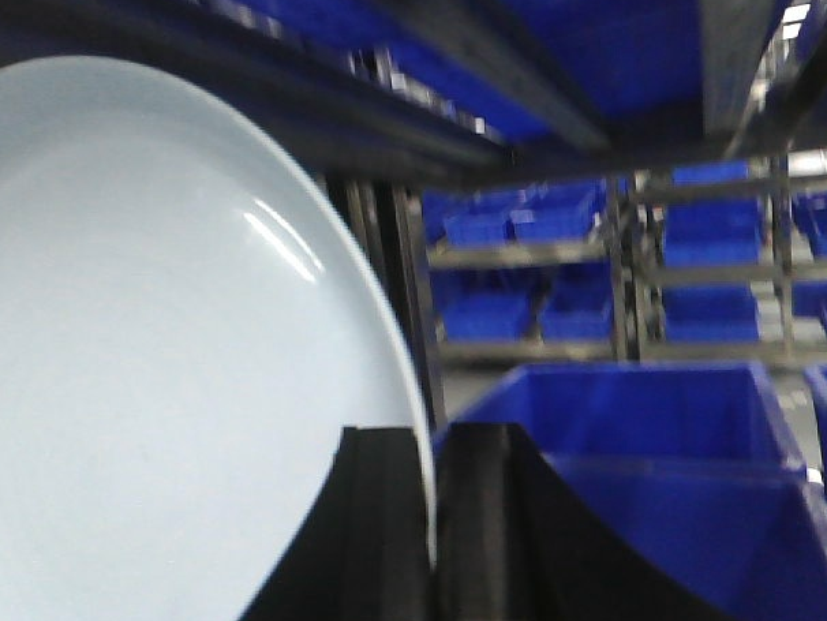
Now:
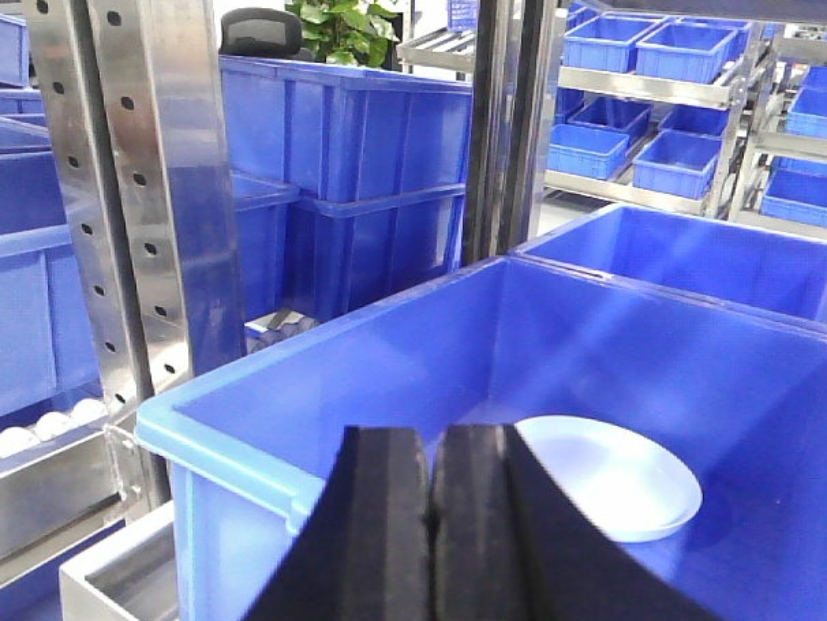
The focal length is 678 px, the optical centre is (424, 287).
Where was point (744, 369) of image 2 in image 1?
[684, 529]
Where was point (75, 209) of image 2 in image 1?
out of view
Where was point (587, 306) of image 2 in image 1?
hidden
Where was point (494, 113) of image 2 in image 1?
hidden
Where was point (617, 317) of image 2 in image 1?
hidden
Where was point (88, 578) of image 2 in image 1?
out of view
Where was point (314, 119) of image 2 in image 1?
hidden
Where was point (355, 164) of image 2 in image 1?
hidden
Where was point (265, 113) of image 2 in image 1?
hidden
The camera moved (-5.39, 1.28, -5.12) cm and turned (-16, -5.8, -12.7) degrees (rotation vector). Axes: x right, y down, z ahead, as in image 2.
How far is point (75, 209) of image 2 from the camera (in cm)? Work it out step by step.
In image 1: out of view, so can't triangulate
Depth ≈ 48.3 cm
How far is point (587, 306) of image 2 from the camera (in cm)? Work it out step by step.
In image 1: hidden, so can't triangulate
Depth ≈ 68.3 cm
